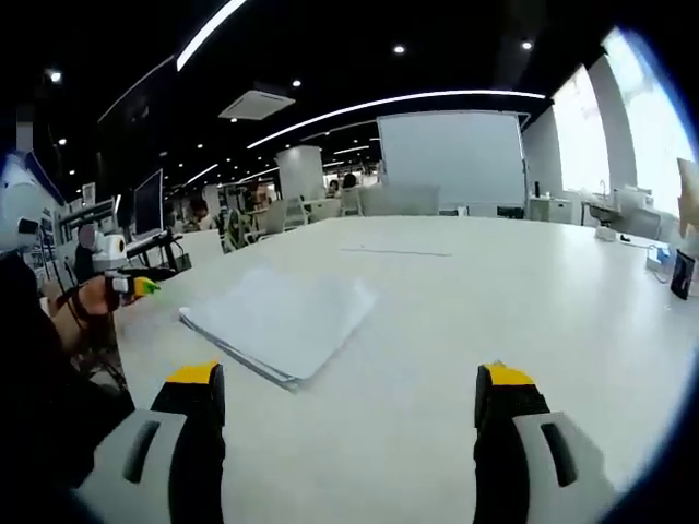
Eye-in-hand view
point (x=494, y=301) distance to camera (m) ... 0.275
point (x=523, y=133) depth estimate (m) ... 3.395
distance from camera to point (x=198, y=374) (m) ... 0.078
distance camera to point (x=232, y=421) (m) ... 0.143
farther from camera (point (x=476, y=200) vs point (x=541, y=200)) ... point (x=541, y=200)
distance from point (x=398, y=264) to point (x=494, y=301) (m) ... 0.222
